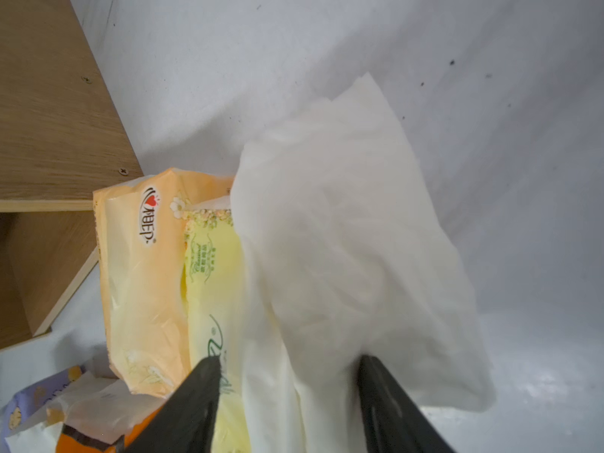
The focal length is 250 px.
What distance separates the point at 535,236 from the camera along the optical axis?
0.10 meters

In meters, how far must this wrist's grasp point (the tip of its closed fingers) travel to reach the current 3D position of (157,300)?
0.07

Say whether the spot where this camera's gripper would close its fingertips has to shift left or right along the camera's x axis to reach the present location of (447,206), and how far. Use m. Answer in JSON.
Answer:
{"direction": "right", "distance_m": 0.067}

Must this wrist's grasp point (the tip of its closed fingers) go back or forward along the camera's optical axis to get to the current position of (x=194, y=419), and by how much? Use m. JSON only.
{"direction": "back", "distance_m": 0.023}

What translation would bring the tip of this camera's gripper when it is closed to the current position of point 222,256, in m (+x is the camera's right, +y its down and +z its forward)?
(-0.027, -0.040, 0.000)

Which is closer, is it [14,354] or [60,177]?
[60,177]

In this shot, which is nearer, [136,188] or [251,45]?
[136,188]

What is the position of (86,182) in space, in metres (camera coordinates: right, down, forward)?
(-0.154, -0.029, 0.173)

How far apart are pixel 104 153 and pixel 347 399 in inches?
9.25

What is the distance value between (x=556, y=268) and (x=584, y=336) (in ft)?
0.08

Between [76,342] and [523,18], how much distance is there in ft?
1.55

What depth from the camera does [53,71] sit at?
20.0 centimetres

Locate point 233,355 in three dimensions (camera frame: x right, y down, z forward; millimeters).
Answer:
(-25, 44, 91)

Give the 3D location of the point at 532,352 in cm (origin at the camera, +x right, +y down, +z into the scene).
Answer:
(9.0, 4.6, 10.3)

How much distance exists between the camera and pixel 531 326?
0.10 meters

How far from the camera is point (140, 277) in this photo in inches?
4.47

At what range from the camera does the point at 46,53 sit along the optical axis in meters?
0.20

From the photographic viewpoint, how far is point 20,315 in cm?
33.3

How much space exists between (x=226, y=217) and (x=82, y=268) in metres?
0.25

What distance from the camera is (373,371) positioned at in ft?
0.28

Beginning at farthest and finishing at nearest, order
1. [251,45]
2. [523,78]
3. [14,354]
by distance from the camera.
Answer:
[14,354] → [251,45] → [523,78]

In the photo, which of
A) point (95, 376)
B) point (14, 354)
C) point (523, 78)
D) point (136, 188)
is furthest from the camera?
point (14, 354)

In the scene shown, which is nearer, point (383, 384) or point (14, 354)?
point (383, 384)

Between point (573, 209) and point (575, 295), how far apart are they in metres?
0.03

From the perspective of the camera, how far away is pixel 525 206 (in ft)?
0.33

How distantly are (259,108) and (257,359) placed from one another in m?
0.13

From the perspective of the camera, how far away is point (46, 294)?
29.0cm
